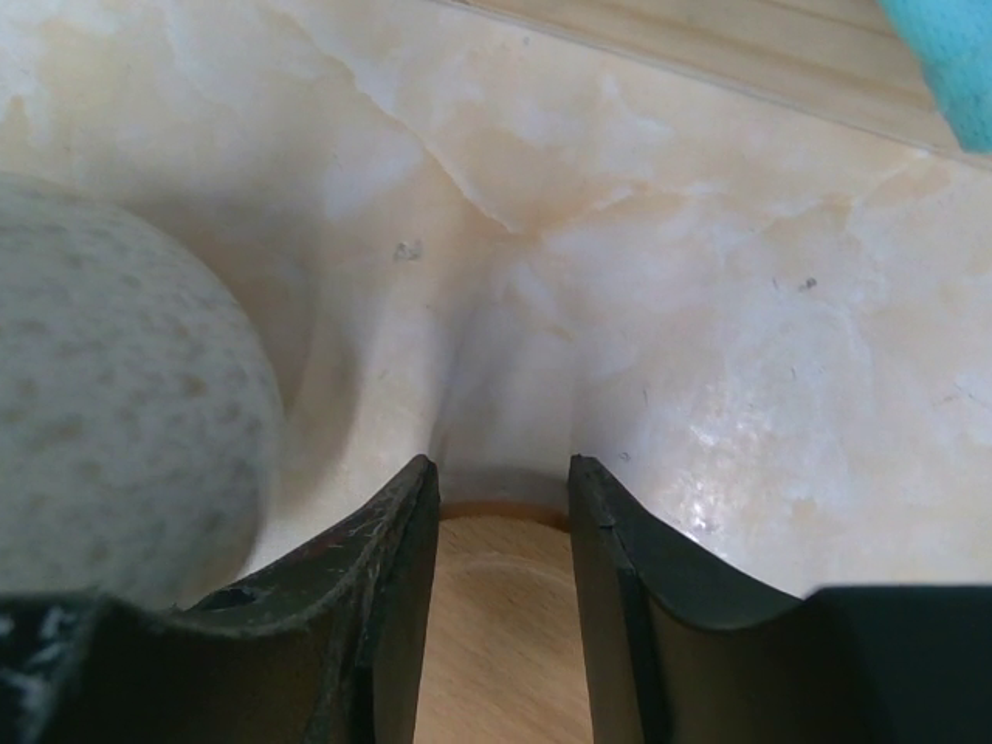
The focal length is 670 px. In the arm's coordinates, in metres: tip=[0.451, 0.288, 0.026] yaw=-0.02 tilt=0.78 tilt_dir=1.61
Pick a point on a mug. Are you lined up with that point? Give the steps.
Mug: pixel (75, 411)
Spot straight below the gripper: (509, 464)
Offset right in the picture: about -0.048 m
Offset up in the picture: about 0.021 m
Picture right, in the arm's axes = (cos(yaw), sin(yaw)) = (cos(-0.02), sin(-0.02)) = (1.000, -0.020)
Picture up, in the arm's axes = (-sin(yaw), cos(yaw)) = (0.020, 1.000)
Move = offset right * picture right + offset up * picture up = -0.048 * (1.000, -0.020) + 0.021 * (0.020, 1.000) = (-0.048, 0.022) m
New position = tip + move = (0.451, 0.288) + (-0.048, 0.022) = (0.403, 0.310) m
Length of the move = sqrt((-0.048)^2 + 0.022^2) = 0.053 m
Lined up (within 0.02 m)? 0.053 >= 0.02, so no
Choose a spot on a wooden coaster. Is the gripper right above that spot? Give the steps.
Wooden coaster: pixel (504, 693)
Spot straight below the gripper: (509, 464)
Offset right in the picture: about -0.001 m
Offset up in the picture: about -0.056 m
Picture right, in the arm's axes = (cos(yaw), sin(yaw)) = (cos(-0.02), sin(-0.02)) = (1.000, -0.020)
Picture up, in the arm's axes = (-sin(yaw), cos(yaw)) = (0.020, 1.000)
Move = offset right * picture right + offset up * picture up = -0.001 * (1.000, -0.020) + (-0.056) * (0.020, 1.000) = (-0.002, -0.056) m
New position = tip + move = (0.451, 0.288) + (-0.002, -0.056) = (0.449, 0.232) m
Length of the move = sqrt((-0.002)^2 + (-0.056)^2) = 0.056 m
Lined up (within 0.02 m)? 0.056 >= 0.02, so no
